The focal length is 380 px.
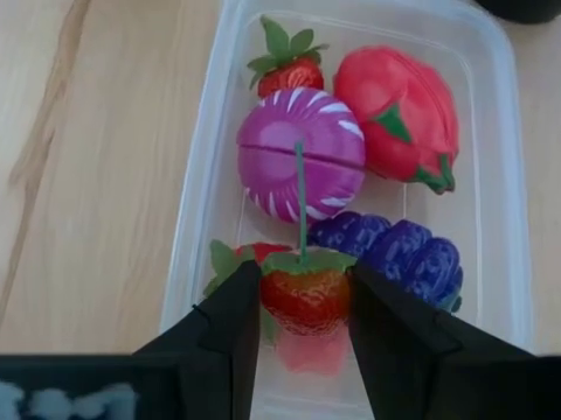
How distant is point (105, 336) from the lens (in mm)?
155

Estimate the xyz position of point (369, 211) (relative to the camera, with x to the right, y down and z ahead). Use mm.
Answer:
(44, 1, 190)

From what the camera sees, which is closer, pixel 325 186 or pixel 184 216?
pixel 325 186

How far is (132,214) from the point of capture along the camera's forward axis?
171mm

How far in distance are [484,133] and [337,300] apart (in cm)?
16.7

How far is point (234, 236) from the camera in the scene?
175 mm

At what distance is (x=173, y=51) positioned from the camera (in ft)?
0.65

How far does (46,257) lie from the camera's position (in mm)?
159

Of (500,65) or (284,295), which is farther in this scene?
(500,65)

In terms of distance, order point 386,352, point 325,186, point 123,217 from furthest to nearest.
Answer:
point 123,217 → point 325,186 → point 386,352

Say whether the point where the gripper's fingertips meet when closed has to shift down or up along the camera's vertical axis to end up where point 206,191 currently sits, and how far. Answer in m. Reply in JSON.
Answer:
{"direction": "up", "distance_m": 0.028}

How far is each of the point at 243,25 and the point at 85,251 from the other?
0.14 metres

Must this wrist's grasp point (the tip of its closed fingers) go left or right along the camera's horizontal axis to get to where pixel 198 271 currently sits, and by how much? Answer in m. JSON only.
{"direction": "left", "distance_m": 0.043}

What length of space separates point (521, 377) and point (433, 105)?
0.463 feet

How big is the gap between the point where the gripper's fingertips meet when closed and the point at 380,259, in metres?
0.04

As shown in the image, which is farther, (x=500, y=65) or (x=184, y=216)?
(x=500, y=65)

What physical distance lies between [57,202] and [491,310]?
0.692 ft

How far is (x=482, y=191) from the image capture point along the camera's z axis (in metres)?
0.20

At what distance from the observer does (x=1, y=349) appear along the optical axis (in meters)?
0.15

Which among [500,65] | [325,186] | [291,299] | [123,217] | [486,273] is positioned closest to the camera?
[291,299]

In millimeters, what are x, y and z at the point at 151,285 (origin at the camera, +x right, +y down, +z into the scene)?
(-57, 33, 164)

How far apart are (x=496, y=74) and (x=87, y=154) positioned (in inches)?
9.11

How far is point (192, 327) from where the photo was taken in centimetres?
6.6

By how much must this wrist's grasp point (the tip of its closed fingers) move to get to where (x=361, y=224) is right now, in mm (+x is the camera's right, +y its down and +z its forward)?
(26, -13, 39)

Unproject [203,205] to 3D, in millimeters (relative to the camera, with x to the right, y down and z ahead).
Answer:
(-36, -2, 177)

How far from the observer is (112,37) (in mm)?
193

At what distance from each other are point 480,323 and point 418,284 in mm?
69
